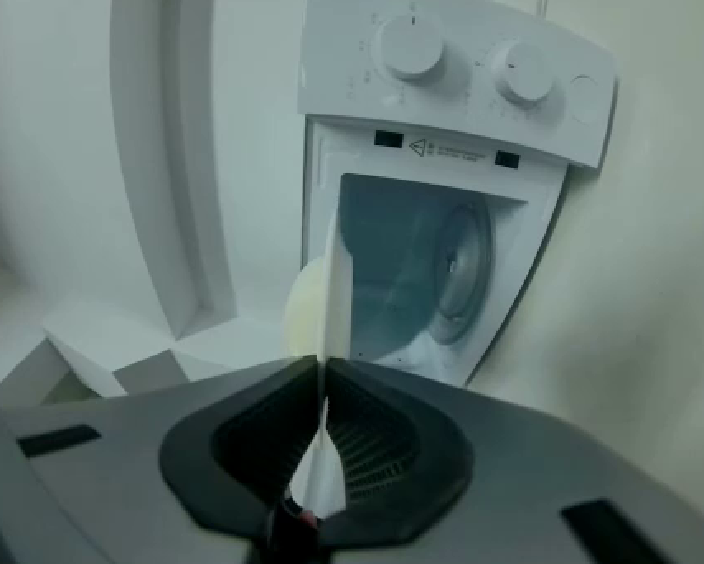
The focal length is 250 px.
Q1. Where along the depth axis is the microwave at pixel <457, 154>, counting from the camera? Use m. Format: JSON
A1. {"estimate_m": 0.180}

Q2. In the actual world, the microwave at pixel <457, 154> is how far from the surface at <393, 152>? Use m. Format: JSON
A2. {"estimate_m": 0.054}

Q3. From where the camera sits, does the surface at <469, 137> lie nearer than the surface at <544, 180>? Format: JSON
A3. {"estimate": true}

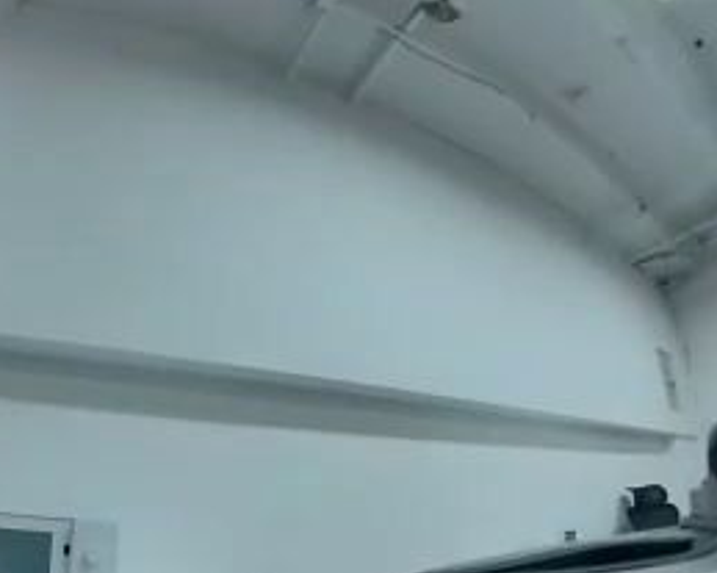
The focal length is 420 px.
Q4. Where along the depth axis is the surface at <106, 214>, counting from the camera? Use m. Format: JSON
A4. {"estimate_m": 1.232}

Q5. In the actual world, the surface at <197, 289> is how far from the surface at <452, 463>? Use m. Format: JSON
A5. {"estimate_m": 1.327}

Q6. From where the camera sits, does the surface at <197, 289> lie nearer than the surface at <408, 447>? Format: JSON
A6. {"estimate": true}

